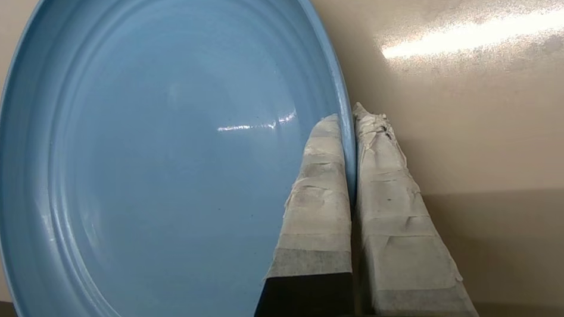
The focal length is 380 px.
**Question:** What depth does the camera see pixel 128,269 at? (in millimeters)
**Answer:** 206 millimeters.

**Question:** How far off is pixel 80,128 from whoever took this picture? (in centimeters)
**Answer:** 21.8 centimeters.

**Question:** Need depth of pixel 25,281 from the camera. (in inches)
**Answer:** 8.1 inches.

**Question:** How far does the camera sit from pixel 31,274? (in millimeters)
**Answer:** 208 millimeters.

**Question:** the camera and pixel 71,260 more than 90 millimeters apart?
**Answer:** Yep.

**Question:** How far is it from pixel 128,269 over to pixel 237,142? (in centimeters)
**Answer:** 8.9 centimeters.

